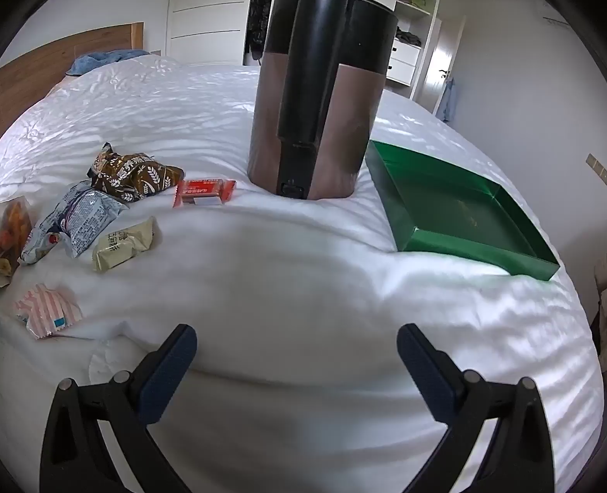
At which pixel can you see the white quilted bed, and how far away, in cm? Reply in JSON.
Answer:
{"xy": [288, 268], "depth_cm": 16.8}

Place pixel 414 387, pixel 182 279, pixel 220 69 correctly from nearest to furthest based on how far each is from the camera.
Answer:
1. pixel 414 387
2. pixel 182 279
3. pixel 220 69

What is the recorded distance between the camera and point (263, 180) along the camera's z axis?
26.6 centimetres

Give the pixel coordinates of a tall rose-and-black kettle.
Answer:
(323, 113)

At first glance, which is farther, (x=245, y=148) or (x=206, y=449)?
(x=245, y=148)

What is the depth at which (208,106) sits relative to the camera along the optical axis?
425 millimetres

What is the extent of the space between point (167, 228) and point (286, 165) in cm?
12.8

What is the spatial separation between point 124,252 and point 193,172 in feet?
0.452

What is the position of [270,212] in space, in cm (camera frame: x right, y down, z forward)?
(-2.9, -3.0, 20.7)

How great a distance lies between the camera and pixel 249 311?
0.453ft

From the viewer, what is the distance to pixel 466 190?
13.65 inches

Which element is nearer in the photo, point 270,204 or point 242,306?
point 242,306

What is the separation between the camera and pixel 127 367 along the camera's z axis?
0.100 meters

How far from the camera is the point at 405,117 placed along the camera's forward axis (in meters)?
0.625

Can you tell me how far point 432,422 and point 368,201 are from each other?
8.81 inches

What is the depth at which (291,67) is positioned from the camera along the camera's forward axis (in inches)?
4.99

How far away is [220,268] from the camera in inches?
6.25

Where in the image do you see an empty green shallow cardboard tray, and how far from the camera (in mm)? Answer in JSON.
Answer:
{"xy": [474, 245], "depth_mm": 186}

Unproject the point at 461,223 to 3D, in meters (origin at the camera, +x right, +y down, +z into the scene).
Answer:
(0.210, -0.033, 0.266)

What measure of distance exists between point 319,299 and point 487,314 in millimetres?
152
